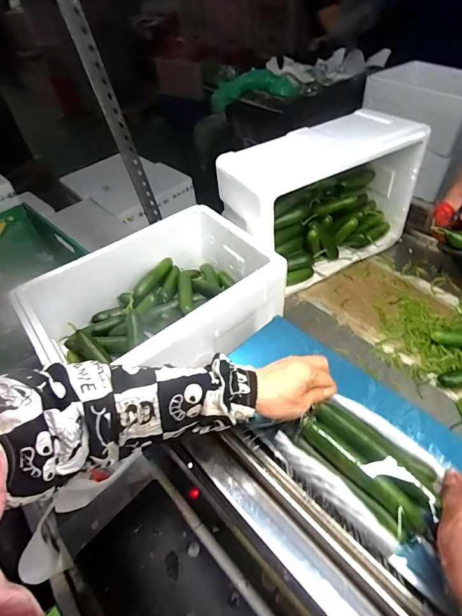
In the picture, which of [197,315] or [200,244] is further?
[200,244]

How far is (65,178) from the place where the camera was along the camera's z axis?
6.398 ft

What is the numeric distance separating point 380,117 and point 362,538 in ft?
2.816

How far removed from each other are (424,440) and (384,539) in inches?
5.85

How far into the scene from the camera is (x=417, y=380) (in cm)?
69.9

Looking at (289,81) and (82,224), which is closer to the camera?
(289,81)

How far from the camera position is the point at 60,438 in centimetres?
32.8

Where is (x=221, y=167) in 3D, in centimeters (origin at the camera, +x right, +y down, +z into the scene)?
(-2.2, -30.8, 77.7)

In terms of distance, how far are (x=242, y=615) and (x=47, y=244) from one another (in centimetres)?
137.6

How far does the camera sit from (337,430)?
0.400m

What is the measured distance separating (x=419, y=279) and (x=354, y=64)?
4.066ft

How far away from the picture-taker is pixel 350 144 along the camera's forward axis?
775mm

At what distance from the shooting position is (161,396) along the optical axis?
1.238 ft

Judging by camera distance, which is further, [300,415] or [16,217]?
[16,217]

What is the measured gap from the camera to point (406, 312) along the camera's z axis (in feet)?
2.665

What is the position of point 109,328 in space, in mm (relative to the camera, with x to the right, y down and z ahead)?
(-254, 42, 745)

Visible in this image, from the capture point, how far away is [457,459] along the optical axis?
0.427 m

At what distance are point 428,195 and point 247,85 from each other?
0.864 meters

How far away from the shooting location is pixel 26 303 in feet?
2.186

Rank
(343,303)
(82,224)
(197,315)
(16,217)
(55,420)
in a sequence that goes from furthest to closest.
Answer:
(82,224)
(16,217)
(343,303)
(197,315)
(55,420)

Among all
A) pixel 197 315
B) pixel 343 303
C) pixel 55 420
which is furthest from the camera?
pixel 343 303

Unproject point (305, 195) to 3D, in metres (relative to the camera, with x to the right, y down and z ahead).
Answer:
(0.171, -0.260, 0.818)

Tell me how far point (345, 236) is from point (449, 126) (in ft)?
2.758
